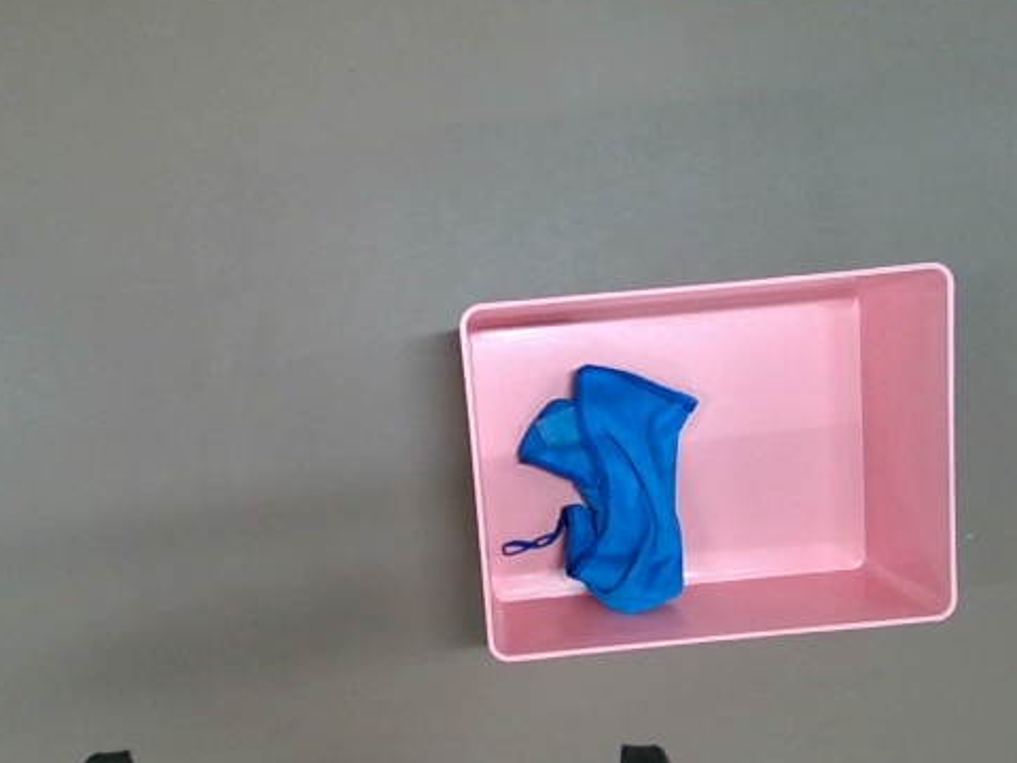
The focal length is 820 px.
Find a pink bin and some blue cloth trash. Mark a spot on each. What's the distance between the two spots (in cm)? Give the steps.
Pink bin: pixel (816, 463), depth ≈ 64.1 cm
Blue cloth trash: pixel (609, 439), depth ≈ 61.0 cm
Difference in the image plane ≈ 17.1 cm
Depth difference = 64.1 - 61.0 = 3.1 cm
Distance = √(difference in the image plane² + depth difference²) = √(17.1² + 3.1²) = 17.4 cm
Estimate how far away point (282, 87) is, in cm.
60.3
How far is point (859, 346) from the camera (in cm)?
62.7
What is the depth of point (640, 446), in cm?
61.3
